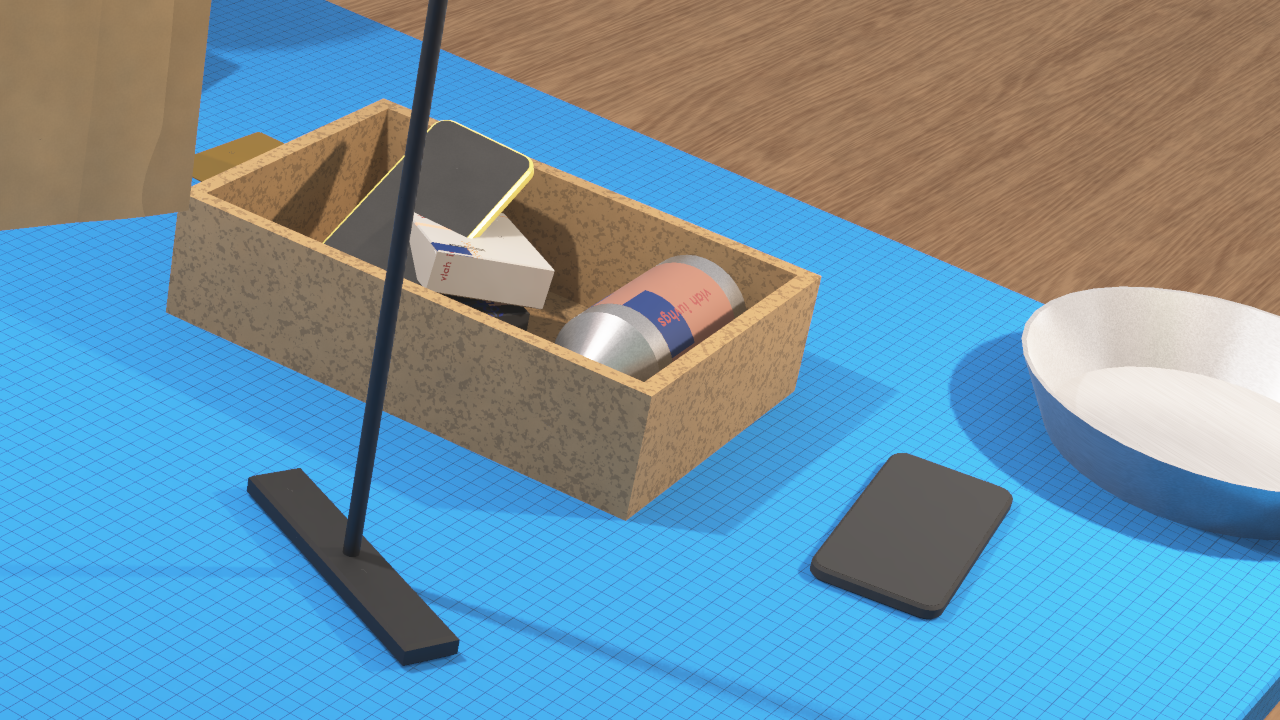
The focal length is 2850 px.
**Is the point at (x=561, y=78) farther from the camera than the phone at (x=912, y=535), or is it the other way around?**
It would be the point at (x=561, y=78).

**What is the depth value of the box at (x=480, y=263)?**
Roughly 157 cm.

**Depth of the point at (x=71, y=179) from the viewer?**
The camera is 118 cm from the point at (x=71, y=179).

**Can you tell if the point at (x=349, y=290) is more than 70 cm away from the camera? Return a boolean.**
true

